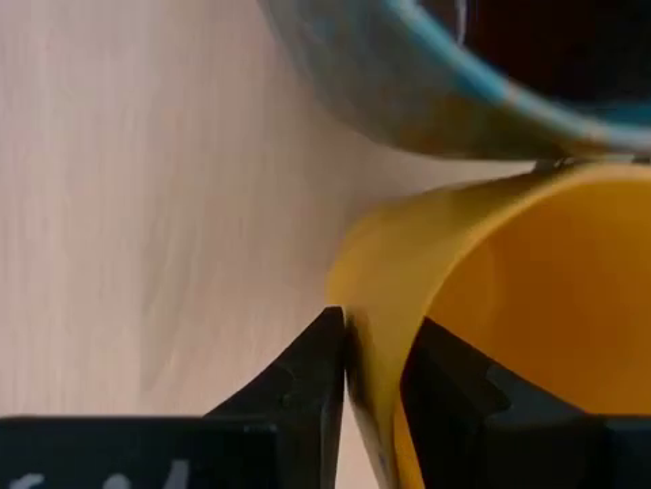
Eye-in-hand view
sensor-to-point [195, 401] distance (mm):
171
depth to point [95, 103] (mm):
150
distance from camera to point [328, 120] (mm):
164
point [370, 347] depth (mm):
87
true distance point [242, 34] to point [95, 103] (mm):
56
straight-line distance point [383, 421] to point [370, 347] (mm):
16
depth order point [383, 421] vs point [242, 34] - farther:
point [242, 34]
